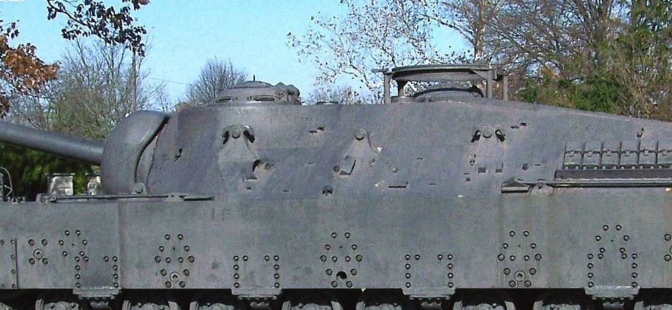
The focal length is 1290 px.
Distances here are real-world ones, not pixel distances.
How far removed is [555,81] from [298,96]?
985 inches

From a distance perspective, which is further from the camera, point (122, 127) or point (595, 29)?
point (595, 29)

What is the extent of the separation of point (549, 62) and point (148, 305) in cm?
3089

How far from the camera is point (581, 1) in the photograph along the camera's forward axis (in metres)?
43.8

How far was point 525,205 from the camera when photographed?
39.2 ft

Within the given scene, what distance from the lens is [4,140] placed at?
14.8 meters

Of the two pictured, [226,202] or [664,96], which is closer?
[226,202]

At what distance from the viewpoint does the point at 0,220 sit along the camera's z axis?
1300 centimetres

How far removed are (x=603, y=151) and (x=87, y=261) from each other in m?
5.12

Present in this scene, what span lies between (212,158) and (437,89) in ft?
8.28

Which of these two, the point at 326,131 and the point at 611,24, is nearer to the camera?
the point at 326,131

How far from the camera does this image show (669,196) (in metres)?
11.7

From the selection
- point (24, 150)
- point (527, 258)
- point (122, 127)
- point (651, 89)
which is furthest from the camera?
point (24, 150)

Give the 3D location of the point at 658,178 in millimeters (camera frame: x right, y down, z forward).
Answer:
(2887, 211, 11837)

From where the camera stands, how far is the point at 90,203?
1277 centimetres

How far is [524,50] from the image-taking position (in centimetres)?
4178

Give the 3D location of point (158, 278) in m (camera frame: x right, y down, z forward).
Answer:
(-1.74, 1.21, 12.60)

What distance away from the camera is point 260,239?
1238 cm

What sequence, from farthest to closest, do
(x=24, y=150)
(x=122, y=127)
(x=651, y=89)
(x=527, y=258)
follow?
(x=24, y=150) > (x=651, y=89) > (x=122, y=127) > (x=527, y=258)

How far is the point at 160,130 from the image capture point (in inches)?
554

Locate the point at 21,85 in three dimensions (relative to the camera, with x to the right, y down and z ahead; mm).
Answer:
(-6491, -1433, 26319)

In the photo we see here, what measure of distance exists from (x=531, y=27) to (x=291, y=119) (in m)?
30.7

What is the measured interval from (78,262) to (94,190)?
267 cm
